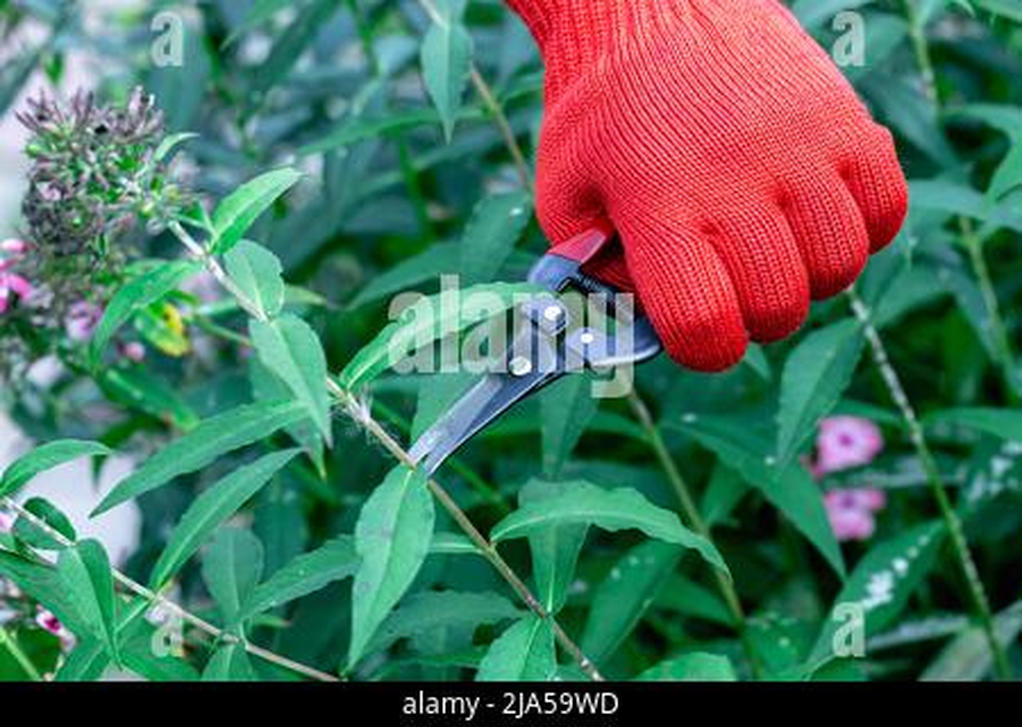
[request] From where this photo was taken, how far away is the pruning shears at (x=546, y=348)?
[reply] about 34.2 inches
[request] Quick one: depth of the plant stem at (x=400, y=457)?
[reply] about 33.0 inches
